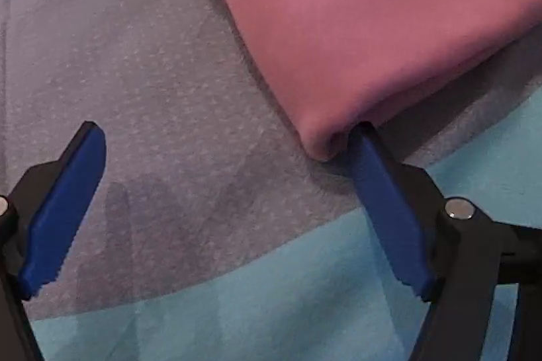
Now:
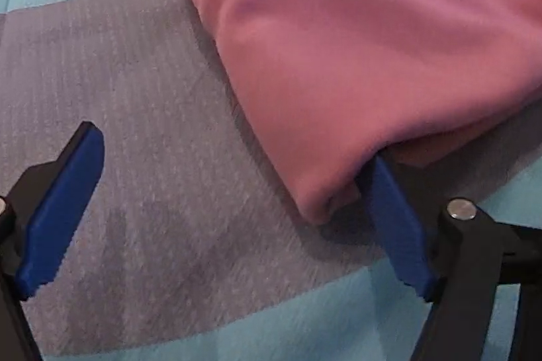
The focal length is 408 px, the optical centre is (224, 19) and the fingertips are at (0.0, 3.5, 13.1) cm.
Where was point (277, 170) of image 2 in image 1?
[284, 108]
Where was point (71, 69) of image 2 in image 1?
[80, 27]
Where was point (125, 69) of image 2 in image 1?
[132, 20]
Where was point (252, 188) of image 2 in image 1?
[266, 122]
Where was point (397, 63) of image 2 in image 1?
out of view
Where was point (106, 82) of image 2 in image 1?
[115, 35]
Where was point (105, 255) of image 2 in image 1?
[125, 203]
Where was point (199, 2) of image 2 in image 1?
out of view
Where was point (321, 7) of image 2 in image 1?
out of view
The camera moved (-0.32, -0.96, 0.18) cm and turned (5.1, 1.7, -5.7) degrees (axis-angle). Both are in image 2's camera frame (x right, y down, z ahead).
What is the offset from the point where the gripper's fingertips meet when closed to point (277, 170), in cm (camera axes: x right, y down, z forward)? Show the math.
In image 1: (284, 108)
Lens distortion: too large to triangulate
Depth by eye ~ 12.1 cm
Right of the camera ~ 1.7 cm
Down from the camera ~ 4.7 cm
From the fingertips = (right, down, depth) - fingertips = (1.7, 4.7, 12.1) - (0.0, 3.5, 13.1) = (1.7, 1.2, -1.0) cm
Between the fingers? yes
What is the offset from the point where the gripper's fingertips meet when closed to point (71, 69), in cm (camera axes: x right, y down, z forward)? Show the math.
In image 1: (80, 27)
Lens distortion: too large to triangulate
Depth by eye ~ 16.8 cm
Right of the camera ~ -6.6 cm
Down from the camera ~ 2.2 cm
From the fingertips = (right, down, depth) - fingertips = (-6.6, 2.2, 16.8) - (0.0, 3.5, 13.1) = (-6.6, -1.3, 3.7) cm
Between the fingers? no
